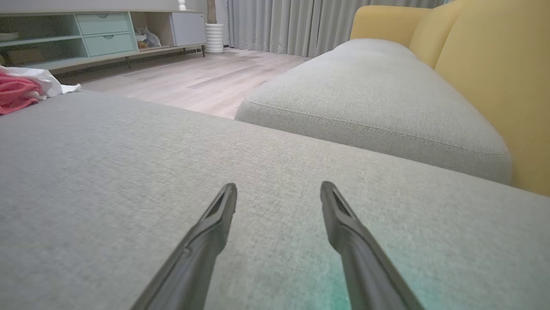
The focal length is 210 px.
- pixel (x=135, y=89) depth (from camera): 1.54 m
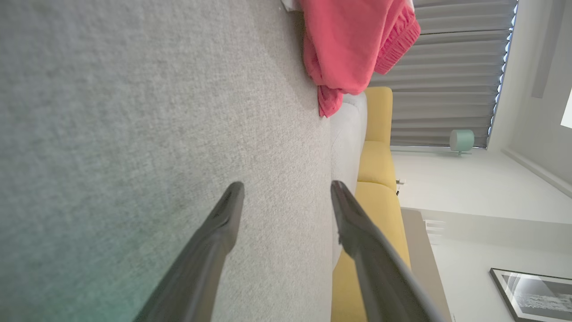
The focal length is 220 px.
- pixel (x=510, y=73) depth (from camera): 2.69 m
